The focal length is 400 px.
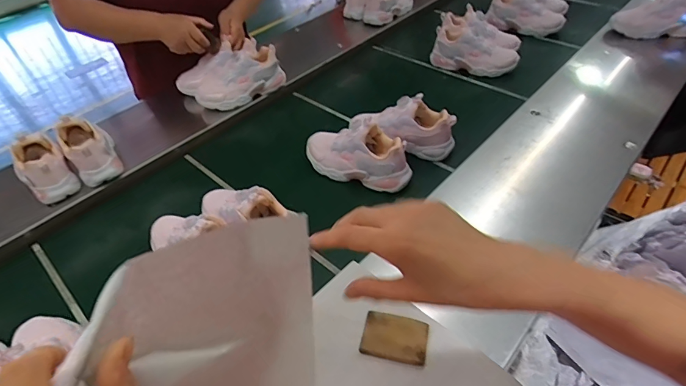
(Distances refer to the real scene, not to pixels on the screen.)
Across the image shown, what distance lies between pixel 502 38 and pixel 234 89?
0.677m

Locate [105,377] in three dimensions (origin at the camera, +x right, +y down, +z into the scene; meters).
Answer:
(-0.119, 0.092, 0.201)

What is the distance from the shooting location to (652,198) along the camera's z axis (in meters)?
0.912

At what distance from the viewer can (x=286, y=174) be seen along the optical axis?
3.747 ft

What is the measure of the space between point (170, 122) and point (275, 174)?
0.332 meters

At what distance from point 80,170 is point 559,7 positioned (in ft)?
4.051

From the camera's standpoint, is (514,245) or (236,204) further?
(236,204)

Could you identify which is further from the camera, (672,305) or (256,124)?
(256,124)

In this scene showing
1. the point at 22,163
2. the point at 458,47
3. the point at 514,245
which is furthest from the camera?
the point at 458,47

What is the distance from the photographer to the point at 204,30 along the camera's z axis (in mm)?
897

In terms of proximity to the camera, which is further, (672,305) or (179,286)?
(672,305)

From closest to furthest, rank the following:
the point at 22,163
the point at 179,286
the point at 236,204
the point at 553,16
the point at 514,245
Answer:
the point at 179,286 → the point at 514,245 → the point at 236,204 → the point at 22,163 → the point at 553,16

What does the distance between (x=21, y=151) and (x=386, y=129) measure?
0.680 m

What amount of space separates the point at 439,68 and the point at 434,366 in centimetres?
80.6

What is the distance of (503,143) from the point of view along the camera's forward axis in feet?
2.557

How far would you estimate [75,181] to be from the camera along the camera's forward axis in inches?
30.28

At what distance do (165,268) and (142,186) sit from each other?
2.258 ft

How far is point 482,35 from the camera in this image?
986 mm

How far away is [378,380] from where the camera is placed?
0.434 meters

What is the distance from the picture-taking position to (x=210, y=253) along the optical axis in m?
0.264

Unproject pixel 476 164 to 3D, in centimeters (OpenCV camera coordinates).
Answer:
(24.6, -5.2, 74.2)

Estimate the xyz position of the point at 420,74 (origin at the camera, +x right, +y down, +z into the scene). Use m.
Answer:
(0.217, -0.331, 1.120)

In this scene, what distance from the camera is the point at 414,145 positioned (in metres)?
0.803
